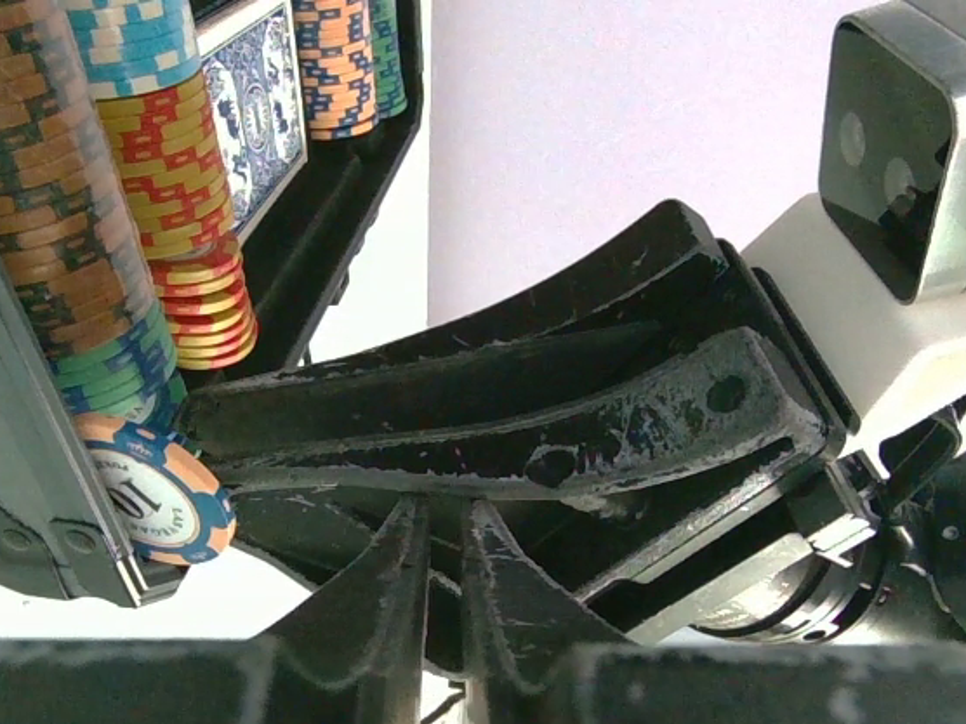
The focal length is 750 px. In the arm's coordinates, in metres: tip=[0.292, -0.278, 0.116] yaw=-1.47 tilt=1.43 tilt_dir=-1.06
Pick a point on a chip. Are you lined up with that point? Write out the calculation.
Chip: at (172, 502)
Going straight down, the gripper lands at: (443, 513)
Offset right in the picture ≈ -0.012 m
Offset up in the picture ≈ 0.005 m
Picture right, in the arm's axes = (cos(yaw), sin(yaw)) = (cos(-1.47), sin(-1.47)) = (0.101, -0.995)
Picture up, in the arm's axes = (-sin(yaw), cos(yaw)) = (0.995, 0.101)
Move = offset right × picture right + offset up × picture up = -0.012 × (0.101, -0.995) + 0.005 × (0.995, 0.101) = (0.004, 0.012) m
New position = tip + move = (0.292, -0.278) + (0.004, 0.012) = (0.296, -0.266) m
Distance to move = √(0.004² + 0.012²) = 0.013 m
Lined up (within 0.02 m)? 0.013 < 0.02, so yes
